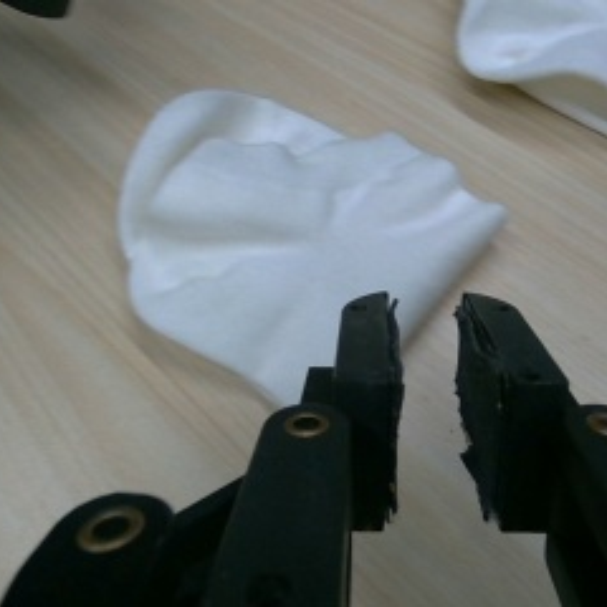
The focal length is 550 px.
The range from the camera to the cloth at <284, 218> is 6.1 inches.
The true width of the cloth at <284, 218> is 3.6 inches.
